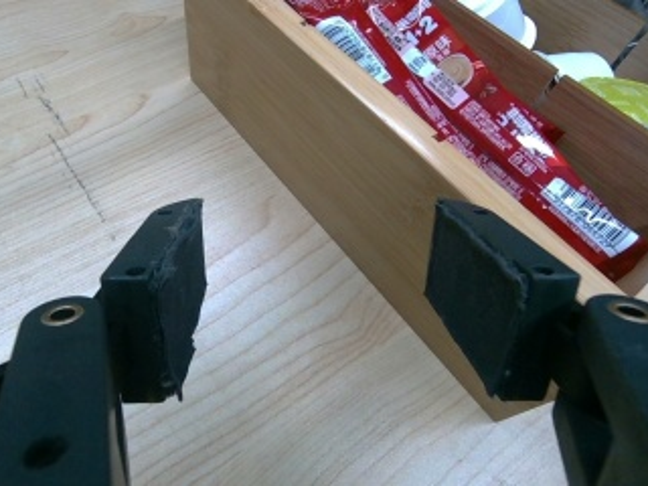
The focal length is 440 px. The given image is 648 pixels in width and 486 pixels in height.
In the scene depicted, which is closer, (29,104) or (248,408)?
(248,408)

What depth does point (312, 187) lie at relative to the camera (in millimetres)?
194

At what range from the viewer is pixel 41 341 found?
63 mm

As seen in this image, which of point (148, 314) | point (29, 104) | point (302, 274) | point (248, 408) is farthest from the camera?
point (29, 104)

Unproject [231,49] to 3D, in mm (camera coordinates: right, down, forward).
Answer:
(-42, -87, 195)

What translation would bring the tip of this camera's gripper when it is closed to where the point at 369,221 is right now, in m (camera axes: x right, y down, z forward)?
(0.022, -0.004, 0.066)

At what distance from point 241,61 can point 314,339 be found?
0.124m

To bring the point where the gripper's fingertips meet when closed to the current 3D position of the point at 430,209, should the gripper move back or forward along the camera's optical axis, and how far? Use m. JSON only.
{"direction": "forward", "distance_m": 0.036}

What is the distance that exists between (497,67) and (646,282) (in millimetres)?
104

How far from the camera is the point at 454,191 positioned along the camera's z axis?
0.133 metres

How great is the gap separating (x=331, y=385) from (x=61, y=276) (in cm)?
11.6

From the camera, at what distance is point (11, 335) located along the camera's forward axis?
0.506 feet

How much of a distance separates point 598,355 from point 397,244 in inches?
3.92

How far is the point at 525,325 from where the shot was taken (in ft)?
0.263

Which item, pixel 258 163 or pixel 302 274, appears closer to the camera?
pixel 302 274

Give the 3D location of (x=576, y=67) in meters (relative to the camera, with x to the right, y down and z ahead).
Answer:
(0.110, -0.077, 0.202)

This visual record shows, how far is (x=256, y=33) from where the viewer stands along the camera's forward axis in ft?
0.572

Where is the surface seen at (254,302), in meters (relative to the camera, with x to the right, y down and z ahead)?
(-0.029, 0.025, 0.179)

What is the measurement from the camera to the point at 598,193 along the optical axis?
18.1cm

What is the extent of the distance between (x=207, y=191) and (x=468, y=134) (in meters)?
0.116

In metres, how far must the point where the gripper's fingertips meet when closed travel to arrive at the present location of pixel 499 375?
0.052

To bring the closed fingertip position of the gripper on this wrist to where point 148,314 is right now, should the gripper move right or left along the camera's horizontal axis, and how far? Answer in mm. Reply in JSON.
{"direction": "left", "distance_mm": 26}

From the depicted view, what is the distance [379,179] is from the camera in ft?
0.515

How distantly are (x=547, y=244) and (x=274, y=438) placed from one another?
0.355 feet

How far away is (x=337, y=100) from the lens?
0.508 ft

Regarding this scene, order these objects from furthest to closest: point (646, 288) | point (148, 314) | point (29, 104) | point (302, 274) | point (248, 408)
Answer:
point (29, 104) → point (302, 274) → point (248, 408) → point (646, 288) → point (148, 314)

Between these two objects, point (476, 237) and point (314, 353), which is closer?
point (476, 237)
